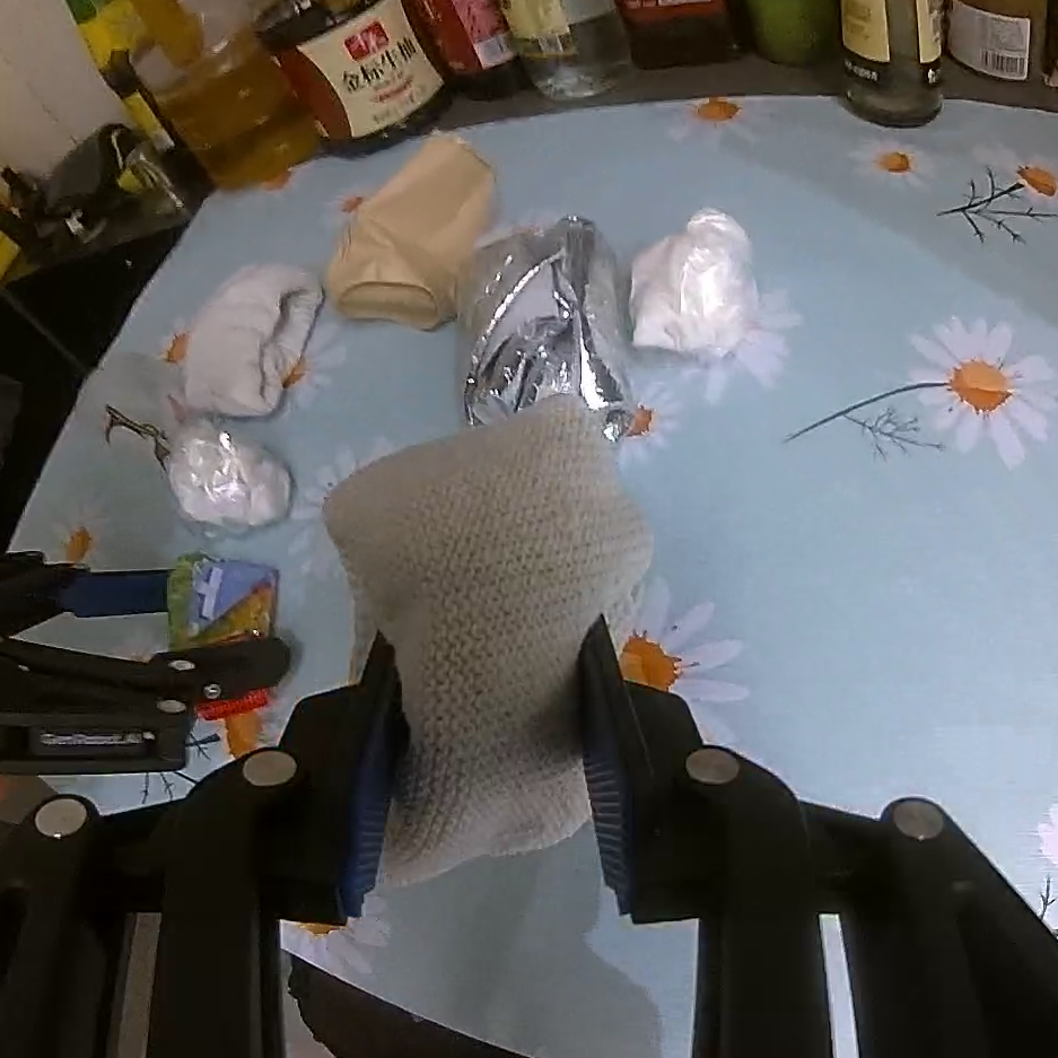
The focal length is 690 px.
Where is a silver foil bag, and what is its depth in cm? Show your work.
Position in the image: (539, 293)
Opposite edges: (461, 335), (625, 328)
Apparent size = √((625 - 461)² + (335 - 328)²) = 164 px
Real size ≈ 5.5 cm
Distance = focal length × real size / apparent size = 690 × 5.5 / 164 = 23.1 cm
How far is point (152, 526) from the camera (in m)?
0.32
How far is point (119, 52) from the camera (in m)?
0.42
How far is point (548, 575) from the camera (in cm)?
11.2
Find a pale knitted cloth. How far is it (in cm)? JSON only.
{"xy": [482, 548], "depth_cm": 11.2}
